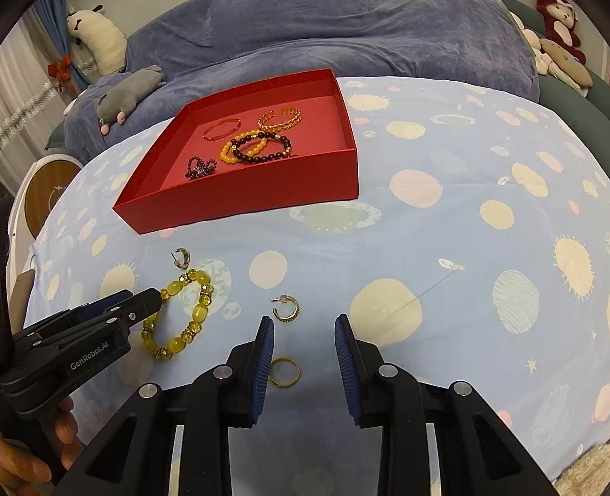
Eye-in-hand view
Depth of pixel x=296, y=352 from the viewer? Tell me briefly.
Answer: Maybe 0.146 m.
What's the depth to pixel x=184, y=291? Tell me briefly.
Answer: Roughly 0.187 m from the viewpoint.
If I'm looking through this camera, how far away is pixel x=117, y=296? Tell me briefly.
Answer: Estimated at 0.168 m.
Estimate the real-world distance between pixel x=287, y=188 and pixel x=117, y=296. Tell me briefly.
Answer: Straight line: 0.172 m.
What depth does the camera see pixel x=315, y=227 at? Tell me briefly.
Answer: The depth is 0.198 m.
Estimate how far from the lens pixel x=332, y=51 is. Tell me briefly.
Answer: It's roughly 0.688 m from the lens.
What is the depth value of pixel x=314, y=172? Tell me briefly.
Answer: 0.182 m, roughly.
